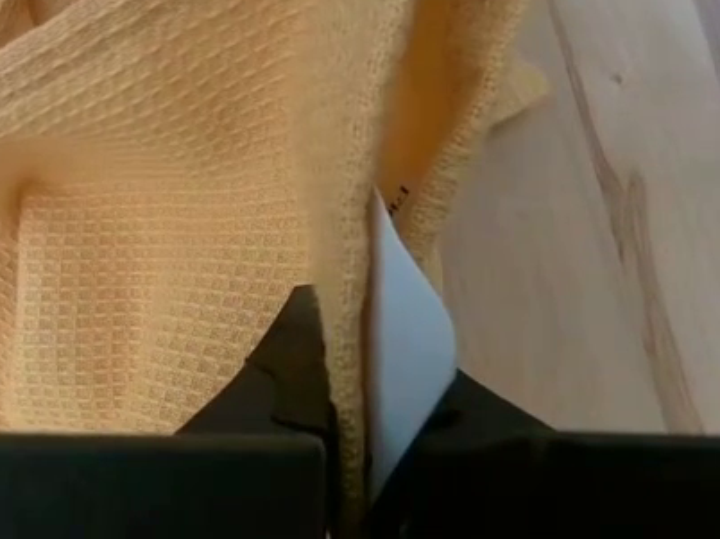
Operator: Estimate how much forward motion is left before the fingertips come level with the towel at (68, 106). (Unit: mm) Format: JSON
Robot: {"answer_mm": 31}
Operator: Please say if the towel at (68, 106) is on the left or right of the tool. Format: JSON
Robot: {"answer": "left"}
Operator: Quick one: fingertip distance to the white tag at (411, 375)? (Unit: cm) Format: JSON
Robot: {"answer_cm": 4.0}
